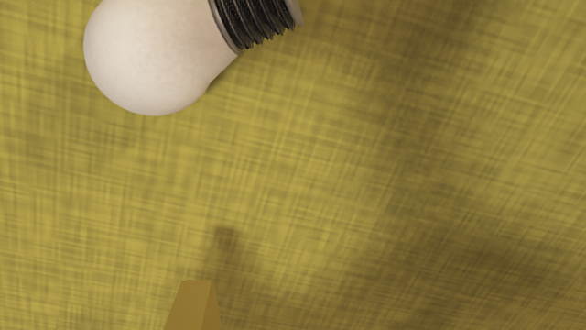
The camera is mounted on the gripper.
[request] Is the separation between pixel (396, 180) and the tool tip below 1.4 centimeters? (Y/N)
[reply] N.
[request] aim check on pixel (572, 48), tolerance 3 centimeters
(Y/N)
[reply] N.
[request] Report the distance pixel (348, 33) lies ahead of the fingertips along the gripper's heading.
[reply] 2 centimeters.
